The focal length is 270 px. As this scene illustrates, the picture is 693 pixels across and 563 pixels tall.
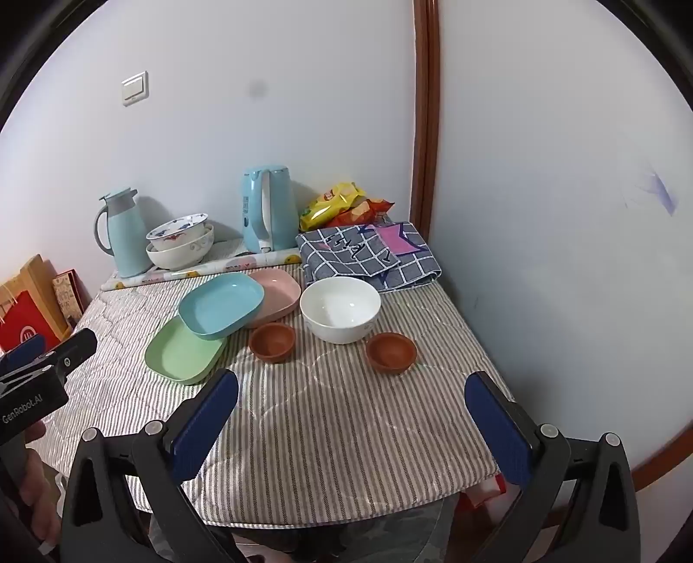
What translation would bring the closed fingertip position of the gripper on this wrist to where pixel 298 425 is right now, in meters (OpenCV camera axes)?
(-0.068, 0.126, 0.172)

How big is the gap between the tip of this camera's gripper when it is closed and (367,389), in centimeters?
23.6

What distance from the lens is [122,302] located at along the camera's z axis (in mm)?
475

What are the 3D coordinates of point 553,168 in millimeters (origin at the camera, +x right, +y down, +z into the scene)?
(318, -200, 295)

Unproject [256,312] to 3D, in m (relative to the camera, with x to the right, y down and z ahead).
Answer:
(-0.145, 0.026, 0.389)

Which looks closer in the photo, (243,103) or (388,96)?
(243,103)

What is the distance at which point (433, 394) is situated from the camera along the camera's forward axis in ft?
1.111

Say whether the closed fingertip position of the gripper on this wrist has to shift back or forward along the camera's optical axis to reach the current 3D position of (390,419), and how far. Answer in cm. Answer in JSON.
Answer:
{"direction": "forward", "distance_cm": 18.2}

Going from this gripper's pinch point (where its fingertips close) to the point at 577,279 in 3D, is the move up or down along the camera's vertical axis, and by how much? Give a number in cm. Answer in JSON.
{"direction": "up", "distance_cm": 6.1}

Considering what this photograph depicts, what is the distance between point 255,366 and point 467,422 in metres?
0.309

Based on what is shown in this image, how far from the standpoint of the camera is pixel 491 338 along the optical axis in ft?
1.808

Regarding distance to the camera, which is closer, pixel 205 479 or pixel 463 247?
pixel 205 479

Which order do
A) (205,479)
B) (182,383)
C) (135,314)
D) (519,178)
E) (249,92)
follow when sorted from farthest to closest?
(249,92) > (135,314) > (519,178) > (182,383) > (205,479)

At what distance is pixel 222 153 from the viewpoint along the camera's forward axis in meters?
0.580

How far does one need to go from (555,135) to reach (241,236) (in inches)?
31.23

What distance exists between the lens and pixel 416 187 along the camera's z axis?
73.3 centimetres

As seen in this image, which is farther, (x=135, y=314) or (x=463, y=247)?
(x=463, y=247)

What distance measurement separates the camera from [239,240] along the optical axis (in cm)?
70.5

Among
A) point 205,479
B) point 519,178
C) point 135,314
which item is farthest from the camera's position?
point 135,314

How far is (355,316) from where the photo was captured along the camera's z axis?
43.4cm

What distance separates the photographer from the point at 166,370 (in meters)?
0.347

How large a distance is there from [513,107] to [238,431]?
678 mm

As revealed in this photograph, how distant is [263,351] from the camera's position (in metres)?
0.382

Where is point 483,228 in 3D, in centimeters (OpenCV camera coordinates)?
(29.1, -14.8, 52.8)

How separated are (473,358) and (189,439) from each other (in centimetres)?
40.8

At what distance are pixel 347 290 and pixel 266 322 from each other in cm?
14.6

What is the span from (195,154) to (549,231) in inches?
32.42
